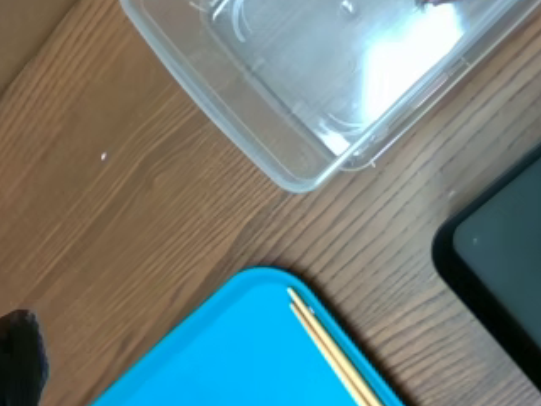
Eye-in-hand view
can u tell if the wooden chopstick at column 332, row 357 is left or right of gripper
right
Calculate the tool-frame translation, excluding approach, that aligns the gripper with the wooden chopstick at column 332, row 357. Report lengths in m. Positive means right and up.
[0.02, -0.25]
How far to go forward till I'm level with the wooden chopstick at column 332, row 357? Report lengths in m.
0.24
